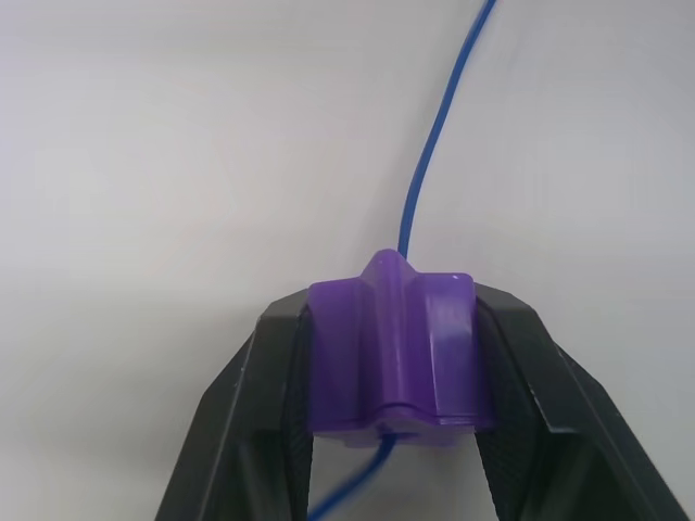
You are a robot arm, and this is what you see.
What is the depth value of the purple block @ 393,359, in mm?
Depth: 70 mm.
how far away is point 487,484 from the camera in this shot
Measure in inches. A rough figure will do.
Approximately 3 in.
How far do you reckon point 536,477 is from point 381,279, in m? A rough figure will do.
0.04 m or so.
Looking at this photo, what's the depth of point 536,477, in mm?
Roughly 60 mm from the viewpoint.
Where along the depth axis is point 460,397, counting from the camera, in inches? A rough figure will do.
It's 3 in away.
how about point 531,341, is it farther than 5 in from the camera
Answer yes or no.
No.
